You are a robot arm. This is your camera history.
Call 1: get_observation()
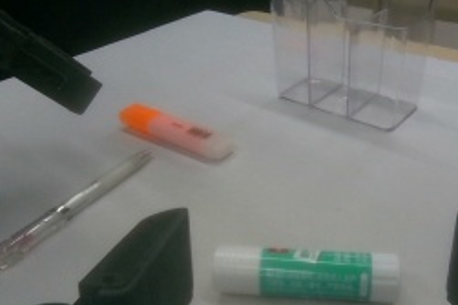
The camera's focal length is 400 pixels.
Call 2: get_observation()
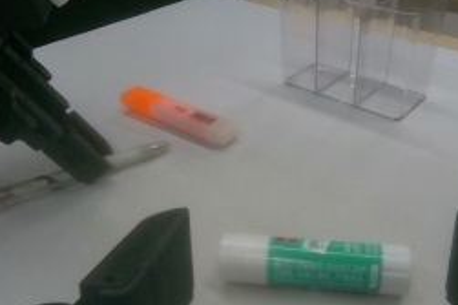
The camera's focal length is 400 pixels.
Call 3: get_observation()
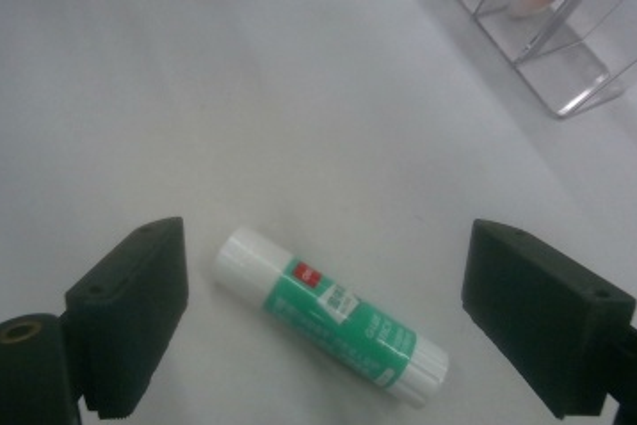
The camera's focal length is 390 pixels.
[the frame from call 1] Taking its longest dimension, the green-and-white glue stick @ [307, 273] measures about 9.5cm.
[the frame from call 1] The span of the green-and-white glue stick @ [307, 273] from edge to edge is 2.6cm.
